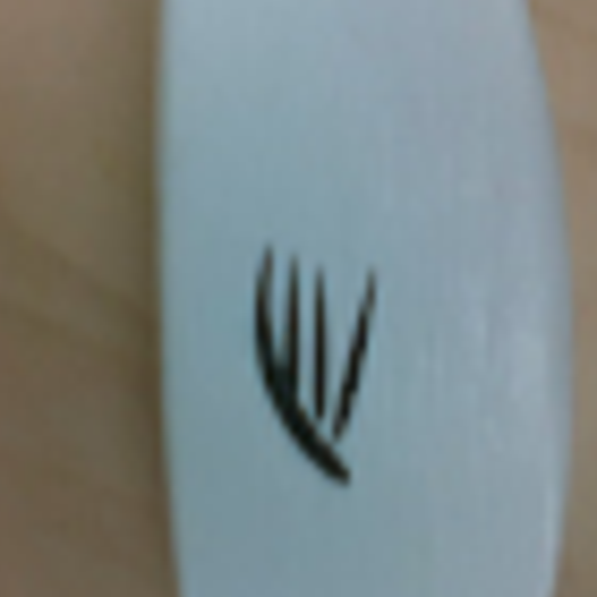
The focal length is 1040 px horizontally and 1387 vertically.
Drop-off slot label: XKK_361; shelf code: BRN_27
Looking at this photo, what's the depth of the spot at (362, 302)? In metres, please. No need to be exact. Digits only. 0.07
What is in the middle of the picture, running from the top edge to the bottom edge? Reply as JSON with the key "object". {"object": "smooth pale blue-grey object with a curved right side"}
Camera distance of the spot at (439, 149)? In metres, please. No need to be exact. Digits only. 0.07
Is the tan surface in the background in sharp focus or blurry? Blurry
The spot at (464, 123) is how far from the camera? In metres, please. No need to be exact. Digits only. 0.07
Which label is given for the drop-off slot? XKK_361
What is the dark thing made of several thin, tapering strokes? A black printed mark or logo
